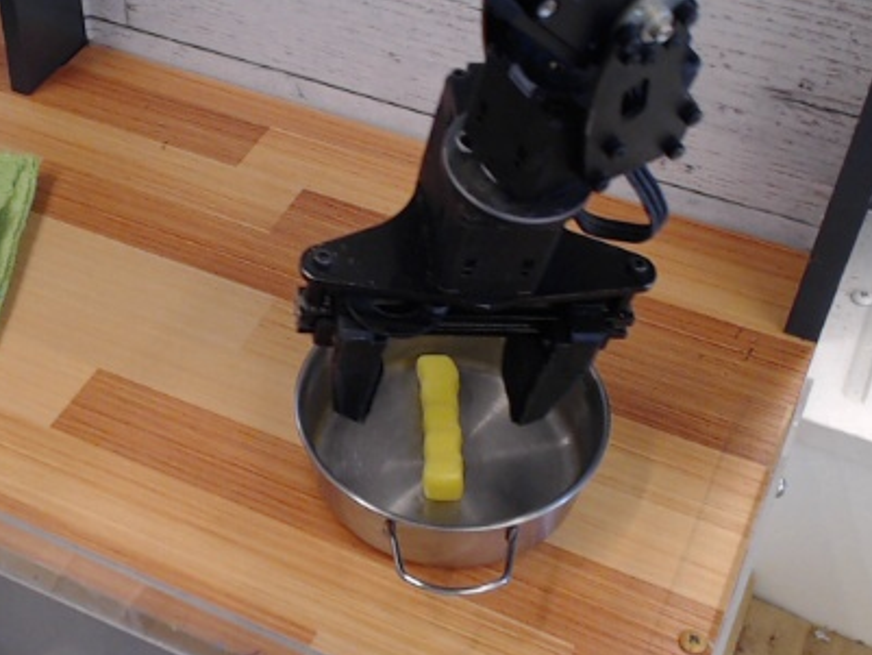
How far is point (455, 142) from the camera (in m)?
0.337
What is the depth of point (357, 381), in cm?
39.2
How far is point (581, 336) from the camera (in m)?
0.384
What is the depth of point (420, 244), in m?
0.375
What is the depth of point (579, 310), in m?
0.386
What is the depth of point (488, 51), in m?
0.314
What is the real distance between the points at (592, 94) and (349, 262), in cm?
9.9
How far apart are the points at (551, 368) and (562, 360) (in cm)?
0.5
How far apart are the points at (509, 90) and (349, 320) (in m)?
0.090
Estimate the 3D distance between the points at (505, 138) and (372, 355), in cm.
8.6
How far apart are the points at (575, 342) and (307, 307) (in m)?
0.078
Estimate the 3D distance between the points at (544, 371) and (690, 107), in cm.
10.6
